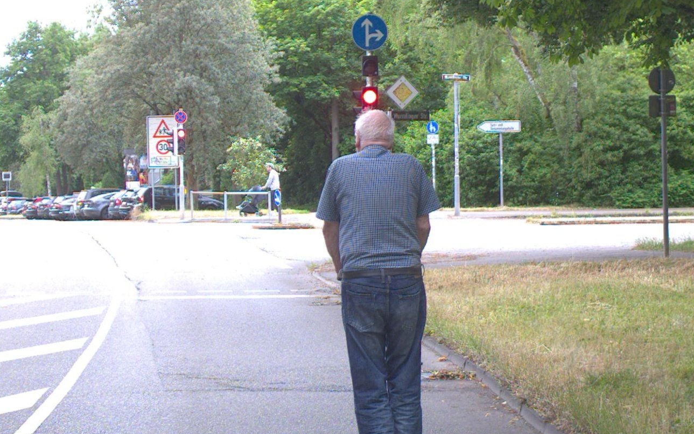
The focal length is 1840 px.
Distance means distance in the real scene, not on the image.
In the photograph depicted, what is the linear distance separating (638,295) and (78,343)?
559cm

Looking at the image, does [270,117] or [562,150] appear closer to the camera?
[562,150]

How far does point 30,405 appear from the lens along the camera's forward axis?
1310 cm

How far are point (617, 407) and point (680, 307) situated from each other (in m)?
6.42

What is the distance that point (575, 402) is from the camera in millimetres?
11527

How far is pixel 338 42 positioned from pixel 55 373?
64488 millimetres

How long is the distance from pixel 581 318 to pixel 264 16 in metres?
55.9

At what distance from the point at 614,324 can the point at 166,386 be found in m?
3.95

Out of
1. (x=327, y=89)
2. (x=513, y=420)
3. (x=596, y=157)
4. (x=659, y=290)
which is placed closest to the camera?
(x=513, y=420)

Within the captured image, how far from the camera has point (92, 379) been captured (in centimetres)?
1483

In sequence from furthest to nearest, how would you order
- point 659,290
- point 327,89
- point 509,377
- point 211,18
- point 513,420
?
point 327,89, point 211,18, point 659,290, point 509,377, point 513,420

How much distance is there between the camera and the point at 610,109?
62.1 meters

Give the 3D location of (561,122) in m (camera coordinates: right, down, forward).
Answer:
(7.35, -3.22, 63.41)

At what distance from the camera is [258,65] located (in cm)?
6999

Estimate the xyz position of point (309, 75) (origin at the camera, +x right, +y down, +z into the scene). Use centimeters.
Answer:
(-160, -605, 7960)

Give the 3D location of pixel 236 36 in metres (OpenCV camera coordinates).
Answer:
(-4.16, -6.73, 69.29)

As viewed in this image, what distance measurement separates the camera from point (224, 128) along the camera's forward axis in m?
68.8

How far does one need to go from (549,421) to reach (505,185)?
2014 inches

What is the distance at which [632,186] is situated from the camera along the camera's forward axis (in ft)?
200

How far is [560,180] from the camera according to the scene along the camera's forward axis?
6226cm

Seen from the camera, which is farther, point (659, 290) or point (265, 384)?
point (659, 290)

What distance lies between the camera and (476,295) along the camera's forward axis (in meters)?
20.5

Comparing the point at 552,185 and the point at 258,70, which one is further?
the point at 258,70
